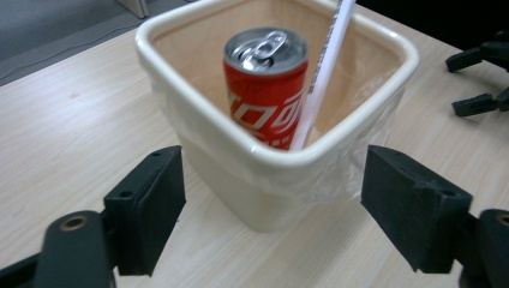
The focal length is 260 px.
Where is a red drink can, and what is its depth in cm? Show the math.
Location: (265, 51)
Edges: (227, 83), (302, 90)
Apparent size = √((302 - 227)² + (90 - 83)²) = 75 px
Physical size ≈ 5.0 cm
Depth = focal length × physical size / apparent size = 260 × 5.0 / 75 = 17.3 cm
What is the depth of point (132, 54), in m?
0.40
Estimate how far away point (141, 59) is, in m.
0.17
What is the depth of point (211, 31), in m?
0.23
